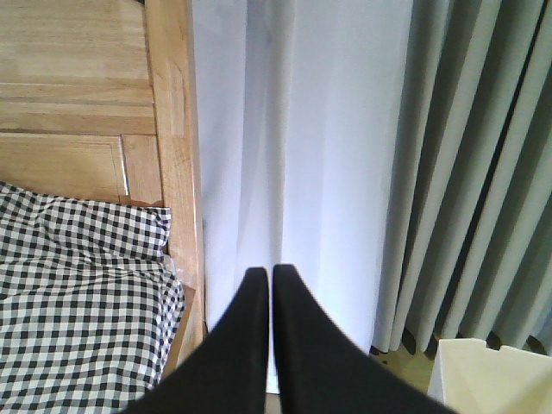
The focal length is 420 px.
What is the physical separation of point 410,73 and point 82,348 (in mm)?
781

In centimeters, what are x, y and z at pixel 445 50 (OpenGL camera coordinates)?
(37.4, 29.0, -89.8)

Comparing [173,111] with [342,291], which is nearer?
[173,111]

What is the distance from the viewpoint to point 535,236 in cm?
113.6

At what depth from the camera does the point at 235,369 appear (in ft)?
0.228

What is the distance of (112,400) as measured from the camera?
554mm

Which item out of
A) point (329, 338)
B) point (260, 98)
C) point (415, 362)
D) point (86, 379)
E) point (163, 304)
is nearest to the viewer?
point (329, 338)

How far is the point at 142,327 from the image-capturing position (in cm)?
64.5

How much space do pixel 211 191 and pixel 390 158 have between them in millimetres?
378

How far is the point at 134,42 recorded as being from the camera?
2.278 feet

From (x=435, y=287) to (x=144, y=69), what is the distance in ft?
3.031

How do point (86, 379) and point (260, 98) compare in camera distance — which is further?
point (260, 98)

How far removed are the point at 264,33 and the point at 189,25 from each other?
16.2 centimetres

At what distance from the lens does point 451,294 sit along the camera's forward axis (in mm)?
1188

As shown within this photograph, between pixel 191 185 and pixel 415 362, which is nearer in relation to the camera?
pixel 191 185

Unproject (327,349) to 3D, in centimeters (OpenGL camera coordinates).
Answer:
(1.1, -2.9, -7.7)

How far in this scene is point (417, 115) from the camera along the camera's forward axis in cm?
91.9

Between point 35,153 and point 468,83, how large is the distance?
0.859m

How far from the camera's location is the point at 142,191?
820 millimetres

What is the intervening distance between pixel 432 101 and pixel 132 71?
0.636 m

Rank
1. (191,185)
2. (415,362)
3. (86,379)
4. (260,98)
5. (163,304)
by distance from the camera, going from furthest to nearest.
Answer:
1. (415,362)
2. (260,98)
3. (191,185)
4. (163,304)
5. (86,379)

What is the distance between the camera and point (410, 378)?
121.8 centimetres

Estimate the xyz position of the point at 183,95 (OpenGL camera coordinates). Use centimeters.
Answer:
(-13.9, 15.8, -72.2)
